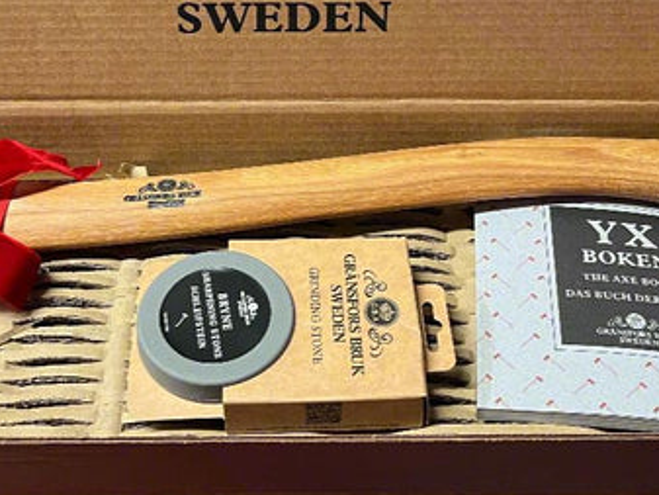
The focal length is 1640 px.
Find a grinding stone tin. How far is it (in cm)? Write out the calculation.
Position in the image: (214, 323)
Edge pixels: (145, 364), (284, 282)
Apparent size = sqrt((284 - 145)^2 + (364 - 282)^2) = 161 px
Physical size: about 7.7 cm
Distance = focal length * physical size / apparent size = 1640 * 7.7 / 161 = 78.4 cm
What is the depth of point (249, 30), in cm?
87.3
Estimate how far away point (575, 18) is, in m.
0.862
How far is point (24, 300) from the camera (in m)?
0.823
